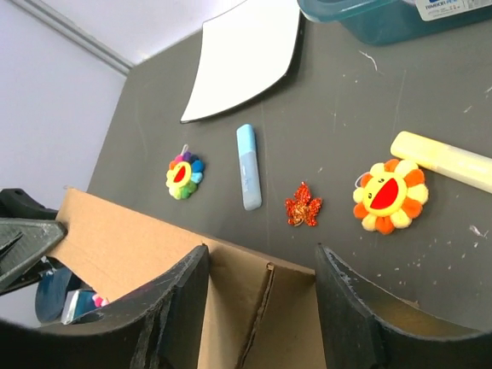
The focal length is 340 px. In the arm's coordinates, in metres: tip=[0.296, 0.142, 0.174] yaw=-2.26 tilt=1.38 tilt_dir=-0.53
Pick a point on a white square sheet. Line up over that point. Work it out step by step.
White square sheet: pixel (247, 55)
Going straight down, the gripper lands at: (264, 253)
Error right in the picture ≈ -0.149 m
Error up in the picture ≈ 0.366 m
Picture right, in the arm's axes = (cos(yaw), sin(yaw)) = (cos(-2.26), sin(-2.26)) = (-0.636, -0.772)
Picture up, in the arm's axes = (-sin(yaw), cos(yaw)) = (0.772, -0.636)
Move = error right × picture right + error up × picture up = -0.149 × (-0.636, -0.772) + 0.366 × (0.772, -0.636) = (0.377, -0.118) m
New position = tip + move = (0.296, 0.142) + (0.377, -0.118) = (0.673, 0.024) m
Distance to move = √(0.377² + (-0.118)²) = 0.395 m
Already lined up (within 0.02 m)? 0.395 ≥ 0.02, so no
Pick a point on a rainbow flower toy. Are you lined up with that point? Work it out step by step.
Rainbow flower toy: pixel (184, 175)
Going straight down, the gripper lands at: (264, 253)
Error right in the picture ≈ -0.270 m
Error up in the picture ≈ 0.209 m
Picture right, in the arm's axes = (cos(yaw), sin(yaw)) = (cos(-2.26), sin(-2.26)) = (-0.636, -0.772)
Picture up, in the arm's axes = (-sin(yaw), cos(yaw)) = (0.772, -0.636)
Move = error right × picture right + error up × picture up = -0.270 × (-0.636, -0.772) + 0.209 × (0.772, -0.636) = (0.333, 0.076) m
New position = tip + move = (0.296, 0.142) + (0.333, 0.076) = (0.629, 0.218) m
Distance to move = √(0.333² + 0.076²) = 0.342 m
Lined up (within 0.02 m)? 0.342 ≥ 0.02, so no
